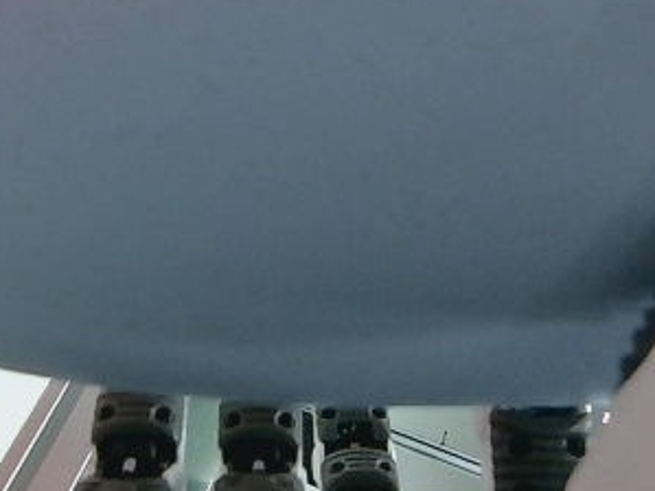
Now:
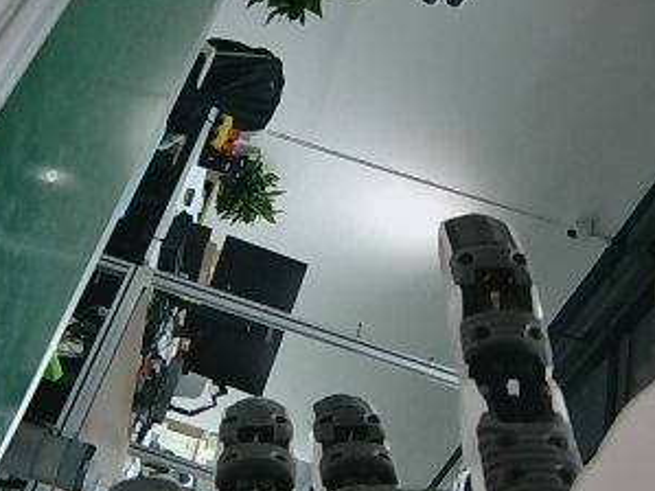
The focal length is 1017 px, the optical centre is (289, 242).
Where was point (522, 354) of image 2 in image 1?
moved
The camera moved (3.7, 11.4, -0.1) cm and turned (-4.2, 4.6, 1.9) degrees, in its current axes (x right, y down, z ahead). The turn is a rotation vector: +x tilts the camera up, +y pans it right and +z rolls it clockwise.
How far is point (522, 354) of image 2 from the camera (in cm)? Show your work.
Match in image 1: it moved, so can't triangulate
Estimated depth ≈ 20.3 cm
